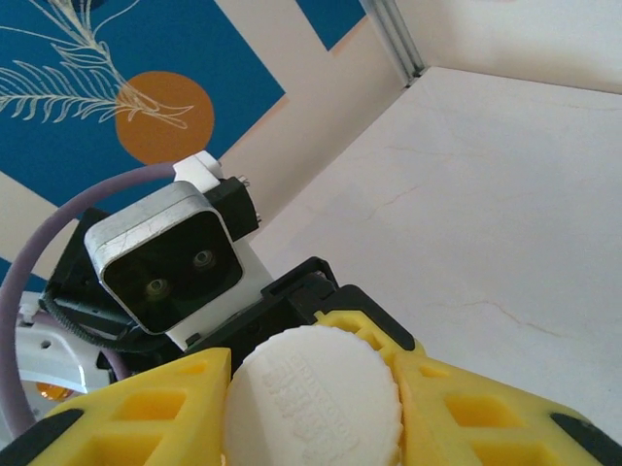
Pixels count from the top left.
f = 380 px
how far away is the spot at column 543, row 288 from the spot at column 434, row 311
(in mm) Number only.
109
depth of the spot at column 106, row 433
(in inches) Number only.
2.3
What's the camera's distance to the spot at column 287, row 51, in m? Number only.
0.663
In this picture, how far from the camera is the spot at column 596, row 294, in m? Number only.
0.342
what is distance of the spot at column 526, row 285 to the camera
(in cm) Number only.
38.2
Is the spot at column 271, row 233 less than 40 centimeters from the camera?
No
